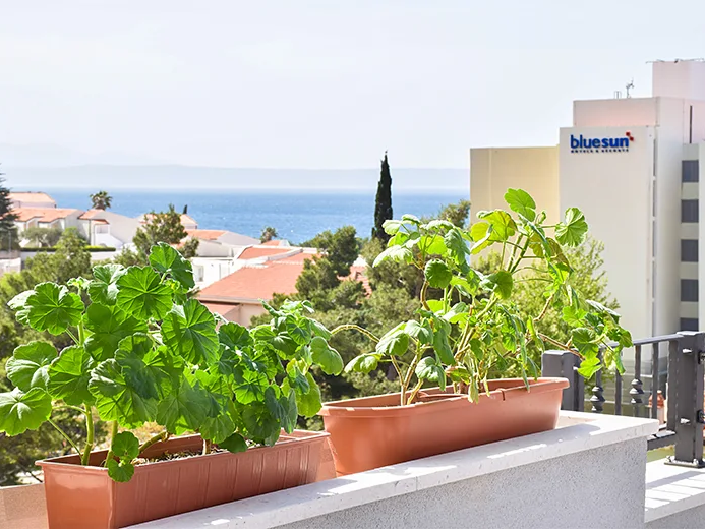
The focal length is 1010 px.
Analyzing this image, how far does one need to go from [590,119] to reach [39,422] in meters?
30.2

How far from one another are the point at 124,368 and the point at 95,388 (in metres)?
0.04

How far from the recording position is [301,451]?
4.92ft

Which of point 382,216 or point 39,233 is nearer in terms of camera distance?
point 382,216

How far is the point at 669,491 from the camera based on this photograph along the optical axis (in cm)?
267

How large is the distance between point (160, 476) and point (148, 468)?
0.02 metres

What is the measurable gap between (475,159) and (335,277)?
6.62 metres

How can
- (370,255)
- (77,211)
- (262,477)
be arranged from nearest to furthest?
1. (262,477)
2. (370,255)
3. (77,211)

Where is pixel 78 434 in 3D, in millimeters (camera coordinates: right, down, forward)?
(-4714, 2936, 17437)

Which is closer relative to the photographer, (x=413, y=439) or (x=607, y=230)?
(x=413, y=439)

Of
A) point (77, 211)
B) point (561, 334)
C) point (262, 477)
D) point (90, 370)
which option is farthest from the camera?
point (77, 211)

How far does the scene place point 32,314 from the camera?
4.11ft

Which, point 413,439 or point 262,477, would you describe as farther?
point 413,439

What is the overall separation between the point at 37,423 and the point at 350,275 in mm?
29592

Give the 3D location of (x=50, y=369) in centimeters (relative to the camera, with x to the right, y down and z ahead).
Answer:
(-36, 12, 120)

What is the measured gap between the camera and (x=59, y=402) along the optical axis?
132 centimetres

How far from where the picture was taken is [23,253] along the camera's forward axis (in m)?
43.9

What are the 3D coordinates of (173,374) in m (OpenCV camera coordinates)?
(-0.22, 0.14, 1.25)

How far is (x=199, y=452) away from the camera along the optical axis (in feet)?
4.76

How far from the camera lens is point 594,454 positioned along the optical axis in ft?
6.48

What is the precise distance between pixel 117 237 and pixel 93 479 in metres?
53.8

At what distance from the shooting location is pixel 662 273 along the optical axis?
30.4m

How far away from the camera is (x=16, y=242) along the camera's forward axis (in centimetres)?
4408
